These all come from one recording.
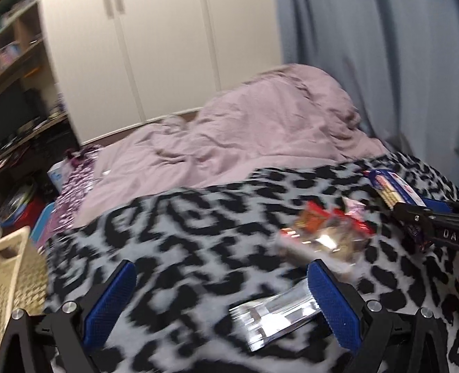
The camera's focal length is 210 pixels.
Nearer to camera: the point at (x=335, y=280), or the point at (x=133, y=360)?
That would be the point at (x=335, y=280).

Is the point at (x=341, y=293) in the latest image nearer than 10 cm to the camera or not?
yes

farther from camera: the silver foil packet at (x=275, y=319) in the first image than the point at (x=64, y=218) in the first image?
no

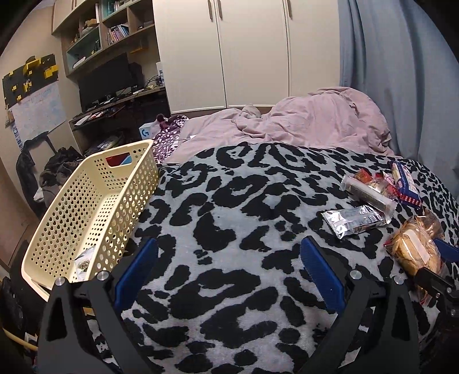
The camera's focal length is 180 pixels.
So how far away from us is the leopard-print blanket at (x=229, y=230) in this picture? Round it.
Somewhere near 19 cm.

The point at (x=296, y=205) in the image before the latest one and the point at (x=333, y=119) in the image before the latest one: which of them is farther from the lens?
The point at (x=333, y=119) in the image before the latest one, by depth.

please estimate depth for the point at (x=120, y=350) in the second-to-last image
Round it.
13 cm, roughly.

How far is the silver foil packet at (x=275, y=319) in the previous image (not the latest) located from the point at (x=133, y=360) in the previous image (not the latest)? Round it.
They're about 12 cm apart.

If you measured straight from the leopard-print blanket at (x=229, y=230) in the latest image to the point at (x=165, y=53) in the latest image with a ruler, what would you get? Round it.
Just about 134 cm.

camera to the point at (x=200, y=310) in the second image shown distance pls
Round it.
Looks like 13 cm.

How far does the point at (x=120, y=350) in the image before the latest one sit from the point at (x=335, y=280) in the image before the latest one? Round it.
About 18 cm, straight-line.

